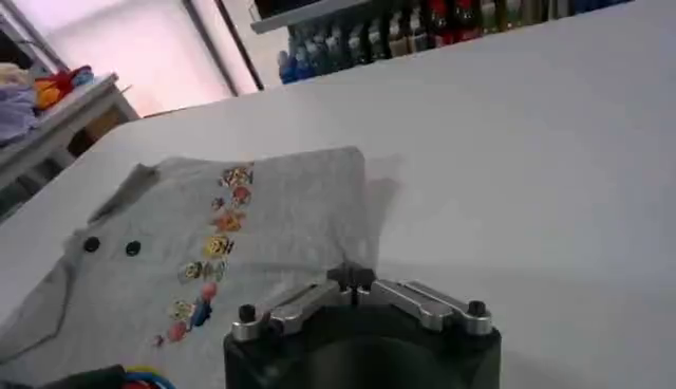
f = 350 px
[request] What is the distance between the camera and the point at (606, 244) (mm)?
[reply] Around 190 millimeters
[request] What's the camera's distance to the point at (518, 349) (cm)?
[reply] Around 16.7 centimeters
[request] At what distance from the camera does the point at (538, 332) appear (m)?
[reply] Around 0.170 meters
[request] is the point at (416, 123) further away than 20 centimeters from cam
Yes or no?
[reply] Yes
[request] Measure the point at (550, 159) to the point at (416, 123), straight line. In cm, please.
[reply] Around 12.4 centimeters
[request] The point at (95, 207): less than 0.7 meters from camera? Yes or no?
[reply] Yes
